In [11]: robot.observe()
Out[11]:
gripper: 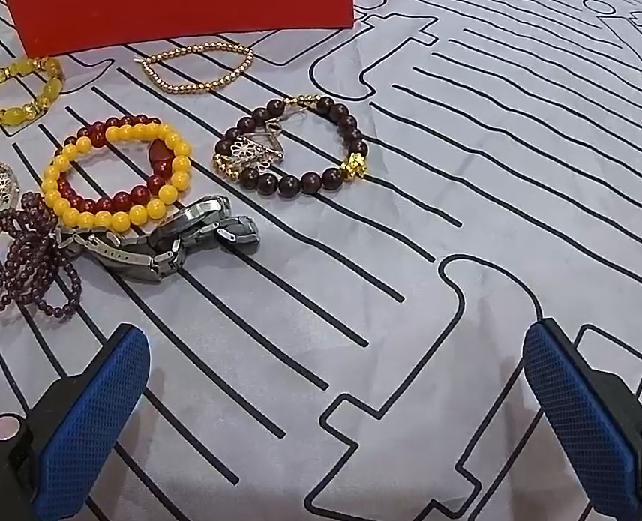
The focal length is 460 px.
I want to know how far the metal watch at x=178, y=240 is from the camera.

6.0 inches

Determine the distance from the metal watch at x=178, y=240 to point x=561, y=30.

10.0 inches

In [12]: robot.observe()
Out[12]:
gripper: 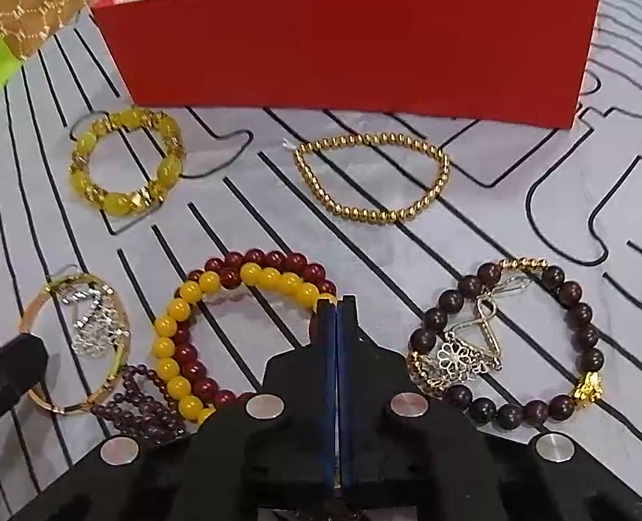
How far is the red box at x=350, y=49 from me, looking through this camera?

6.8 inches

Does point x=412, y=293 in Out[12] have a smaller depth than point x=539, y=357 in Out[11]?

No

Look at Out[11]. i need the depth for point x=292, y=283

5.9 inches

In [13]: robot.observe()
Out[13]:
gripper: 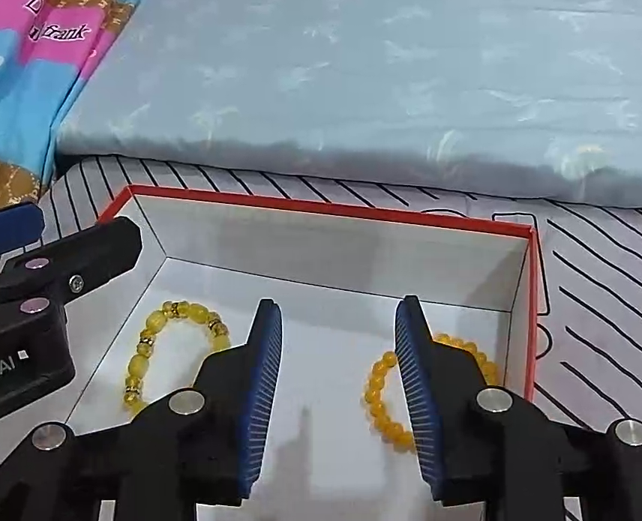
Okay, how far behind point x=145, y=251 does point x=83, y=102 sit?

5.1 inches

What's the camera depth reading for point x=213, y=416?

3.2 inches

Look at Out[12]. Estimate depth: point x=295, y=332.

6.0 inches

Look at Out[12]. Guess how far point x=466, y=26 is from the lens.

5.9 inches

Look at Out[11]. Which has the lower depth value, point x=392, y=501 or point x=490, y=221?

Point x=392, y=501

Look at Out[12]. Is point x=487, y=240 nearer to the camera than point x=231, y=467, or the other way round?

Point x=231, y=467

